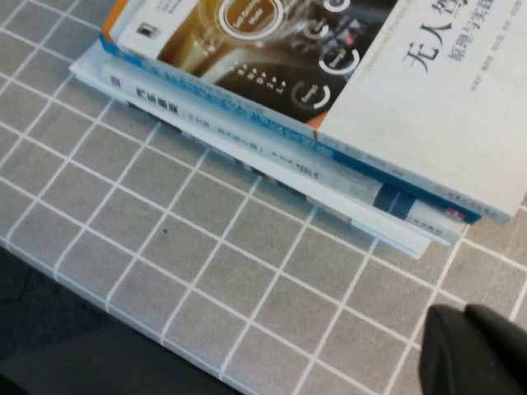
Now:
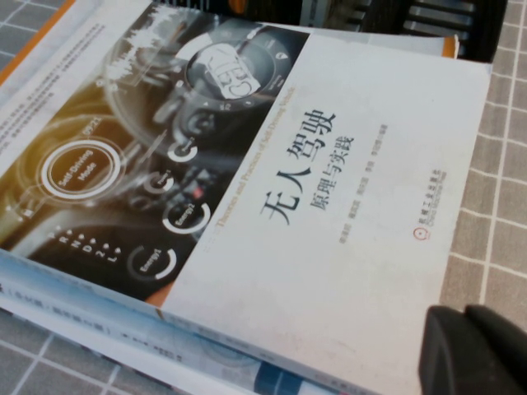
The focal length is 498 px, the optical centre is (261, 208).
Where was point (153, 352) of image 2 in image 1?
[295, 169]
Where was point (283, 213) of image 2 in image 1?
[423, 62]
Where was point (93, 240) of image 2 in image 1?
[264, 74]
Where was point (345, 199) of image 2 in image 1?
[480, 54]
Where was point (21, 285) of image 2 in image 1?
[195, 109]
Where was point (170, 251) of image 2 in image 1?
[325, 87]
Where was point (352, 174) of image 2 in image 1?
[489, 31]
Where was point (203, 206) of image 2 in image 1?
[353, 51]
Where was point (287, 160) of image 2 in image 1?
[431, 14]
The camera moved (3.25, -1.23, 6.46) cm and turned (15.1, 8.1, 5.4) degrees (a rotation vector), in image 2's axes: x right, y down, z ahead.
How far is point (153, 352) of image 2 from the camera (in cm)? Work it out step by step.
Match in image 1: (295, 169)
Lens distortion: small
With the camera's turn undone = (295, 169) rotated by (-15.1, -8.1, -5.4) degrees = (227, 302)
Parallax in x = 227 − 153 = 74 px
Pixels from centre = 227 − 261 = -34 px
Depth = (focal length × move right − pixels from centre × move ahead) ÷ parallax = (498 × 3.25 − (-34) × 6.46) ÷ 74 = (1618.5 − (-219.64)) ÷ 74 = 1838.14 ÷ 74 = 24.8 cm
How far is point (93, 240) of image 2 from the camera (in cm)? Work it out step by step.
Match in image 1: (264, 74)
Lens distortion: small
With the camera's turn undone = (264, 74) rotated by (-15.1, -8.1, -5.4) degrees = (188, 211)
Parallax in x = 188 − 93 = 95 px
Pixels from centre = 188 − 261 = -73 px
Depth = (focal length × move right − pixels from centre × move ahead) ÷ parallax = (498 × 3.25 − (-73) × 6.46) ÷ 95 = (1618.5 − (-471.58)) ÷ 95 = 2090.08 ÷ 95 = 22.0 cm
